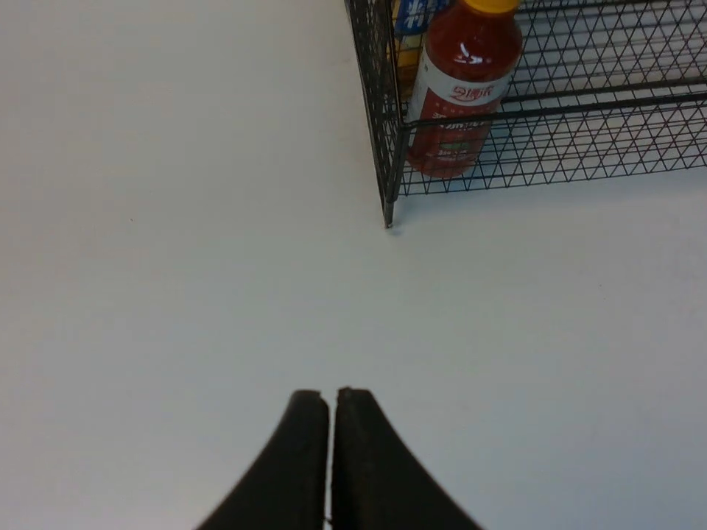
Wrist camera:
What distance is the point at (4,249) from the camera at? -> Estimated at 44 centimetres.
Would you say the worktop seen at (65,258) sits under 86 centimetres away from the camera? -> Yes.
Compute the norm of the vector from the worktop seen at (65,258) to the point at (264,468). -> It comes to 40 centimetres.
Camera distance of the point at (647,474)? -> Approximately 40 centimetres.
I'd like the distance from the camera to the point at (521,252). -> I'd estimate 46 centimetres.
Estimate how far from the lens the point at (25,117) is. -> About 49 centimetres.
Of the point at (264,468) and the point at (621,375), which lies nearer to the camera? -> The point at (264,468), I think.
